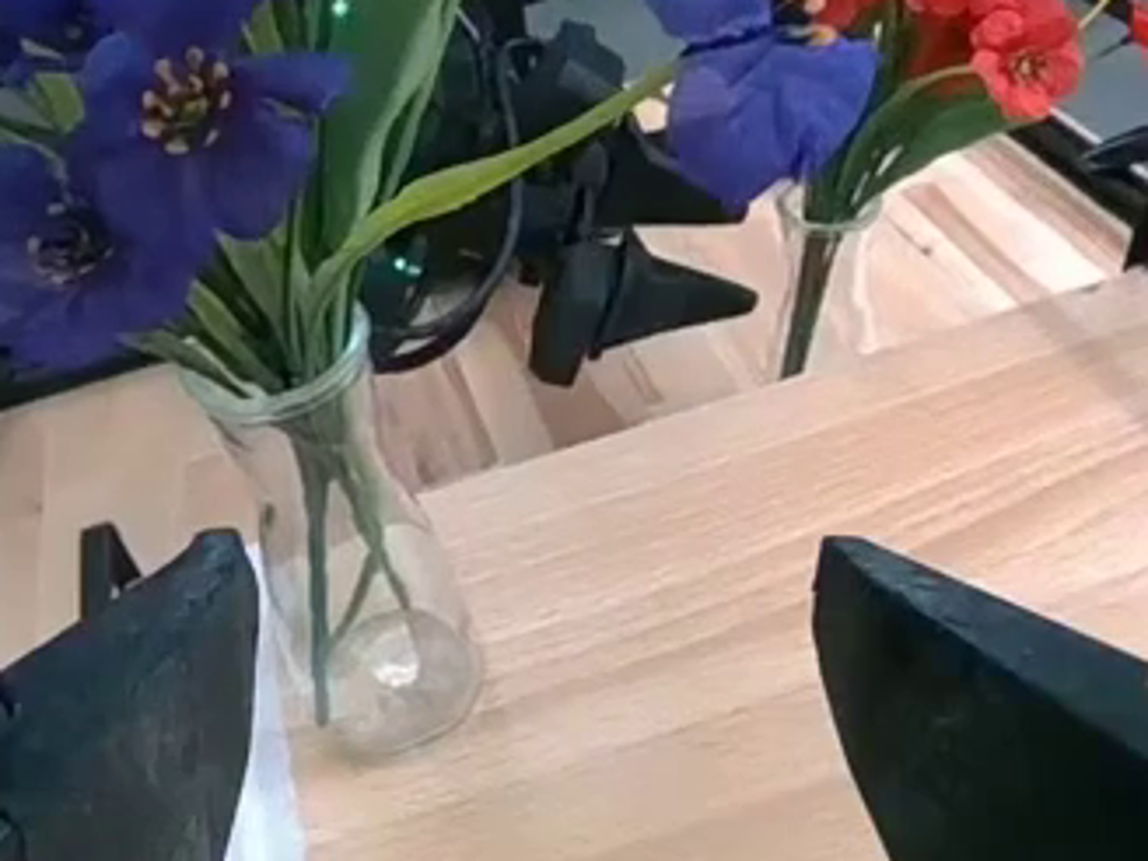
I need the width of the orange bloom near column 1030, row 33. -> 3.8 cm.
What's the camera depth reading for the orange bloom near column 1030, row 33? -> 38.5 cm.
